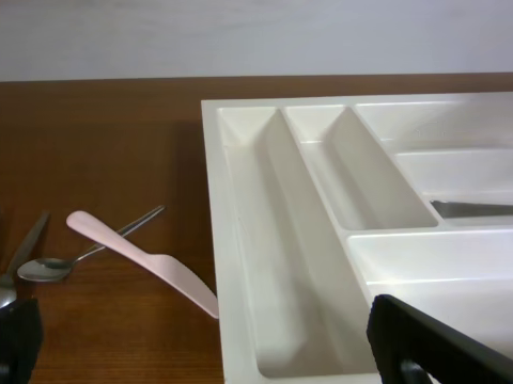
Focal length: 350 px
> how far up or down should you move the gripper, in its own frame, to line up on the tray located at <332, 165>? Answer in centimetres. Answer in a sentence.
In the tool frame, the vertical correction needed to align with the tray located at <332, 165> is 7.6 cm down.
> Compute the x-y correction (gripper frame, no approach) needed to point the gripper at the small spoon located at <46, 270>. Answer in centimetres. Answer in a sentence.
To center the small spoon located at <46, 270> on the tool axis, the gripper moves 13.0 cm left and 10.7 cm down.
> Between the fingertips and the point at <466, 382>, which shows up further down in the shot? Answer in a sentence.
The point at <466, 382> is further down in the shot.
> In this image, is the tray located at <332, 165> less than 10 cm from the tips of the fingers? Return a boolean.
False
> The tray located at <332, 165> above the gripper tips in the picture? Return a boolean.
True.
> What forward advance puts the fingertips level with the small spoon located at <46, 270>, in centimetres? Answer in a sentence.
The approach-axis offset between the TCP and the small spoon located at <46, 270> is 15.2 cm.
